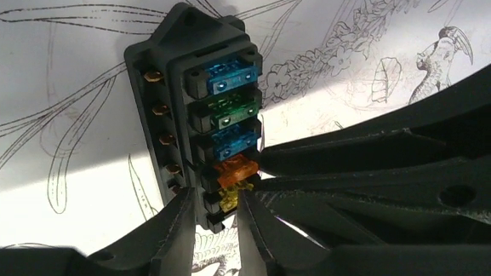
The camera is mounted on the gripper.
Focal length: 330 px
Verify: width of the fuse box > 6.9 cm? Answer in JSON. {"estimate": false}
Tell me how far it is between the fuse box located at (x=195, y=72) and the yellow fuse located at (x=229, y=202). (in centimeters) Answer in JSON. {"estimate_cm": 6.5}
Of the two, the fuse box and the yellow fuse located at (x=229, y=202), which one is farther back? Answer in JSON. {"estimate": "yellow fuse"}
